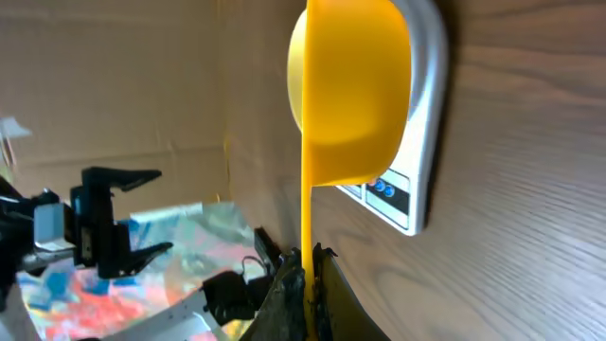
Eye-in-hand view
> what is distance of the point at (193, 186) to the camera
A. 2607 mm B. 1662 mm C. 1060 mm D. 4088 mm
C
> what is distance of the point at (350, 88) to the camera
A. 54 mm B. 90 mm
B
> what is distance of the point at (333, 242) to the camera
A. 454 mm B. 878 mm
A
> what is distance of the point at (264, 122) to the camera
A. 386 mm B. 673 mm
B
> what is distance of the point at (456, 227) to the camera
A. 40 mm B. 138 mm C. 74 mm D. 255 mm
D
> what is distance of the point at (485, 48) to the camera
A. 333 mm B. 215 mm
B
